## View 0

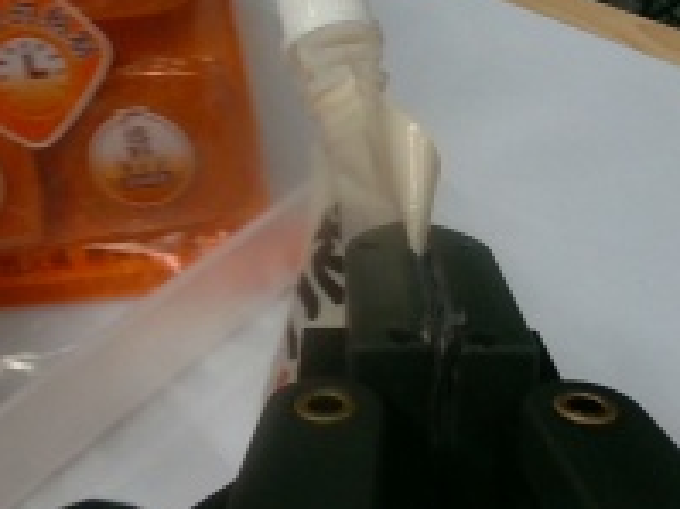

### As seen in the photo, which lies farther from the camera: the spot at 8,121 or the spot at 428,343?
The spot at 8,121.

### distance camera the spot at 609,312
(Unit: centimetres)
25.9 centimeters.

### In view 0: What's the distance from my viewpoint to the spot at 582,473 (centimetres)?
6.3 centimeters.

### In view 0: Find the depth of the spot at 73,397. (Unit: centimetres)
22.5 centimeters.

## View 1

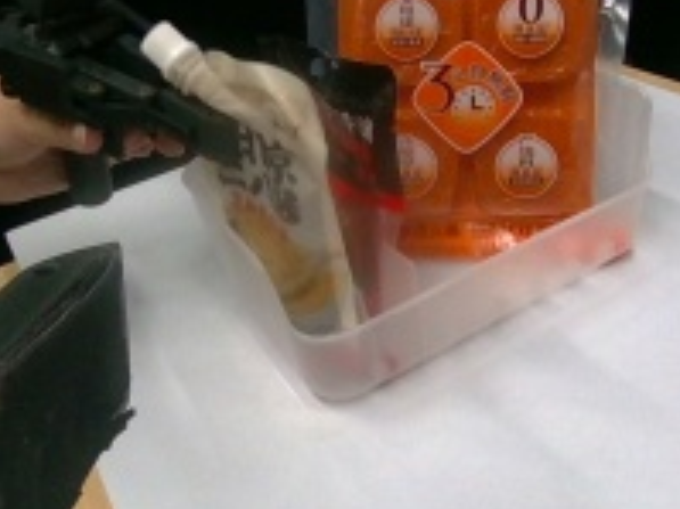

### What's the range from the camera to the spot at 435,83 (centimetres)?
42.2 centimeters.

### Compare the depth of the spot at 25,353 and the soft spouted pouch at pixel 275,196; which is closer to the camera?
The spot at 25,353.

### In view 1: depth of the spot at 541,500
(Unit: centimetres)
30.8 centimeters.

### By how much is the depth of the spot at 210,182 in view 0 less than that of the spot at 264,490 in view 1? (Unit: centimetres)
6.3 centimeters.

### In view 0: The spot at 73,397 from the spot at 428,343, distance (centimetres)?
17.4 centimeters.

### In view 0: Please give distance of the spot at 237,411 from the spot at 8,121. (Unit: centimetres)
12.7 centimeters.

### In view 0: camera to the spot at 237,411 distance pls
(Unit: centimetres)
25.4 centimeters.

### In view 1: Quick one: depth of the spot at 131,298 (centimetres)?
48.1 centimeters.

